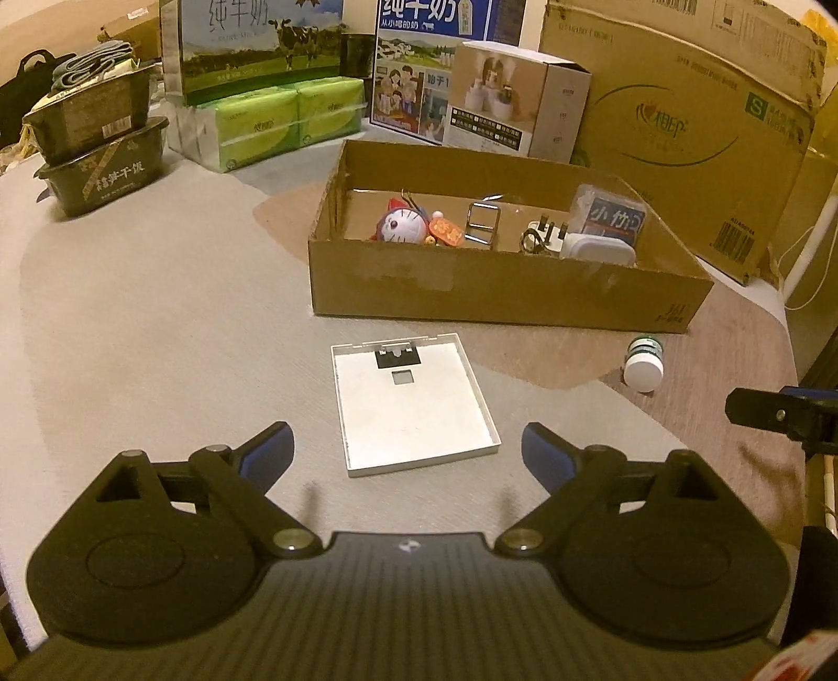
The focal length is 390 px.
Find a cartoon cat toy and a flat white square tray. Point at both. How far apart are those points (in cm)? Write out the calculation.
Cartoon cat toy: pixel (400, 226), depth ≈ 29.5 cm
Flat white square tray: pixel (413, 403), depth ≈ 22.9 cm
Difference in the image plane ≈ 12.4 cm
Depth difference = 29.5 − 22.9 = 6.6 cm
Straight-line distance = √(difference in the image plane² + depth difference²) = √(12.4² + 6.6²) = 14.0 cm
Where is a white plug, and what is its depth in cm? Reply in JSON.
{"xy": [597, 250], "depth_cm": 26.8}
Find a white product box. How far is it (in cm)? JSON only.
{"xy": [514, 99], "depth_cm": 37.0}
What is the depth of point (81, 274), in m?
0.285
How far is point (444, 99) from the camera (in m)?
0.510
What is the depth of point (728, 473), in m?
0.202
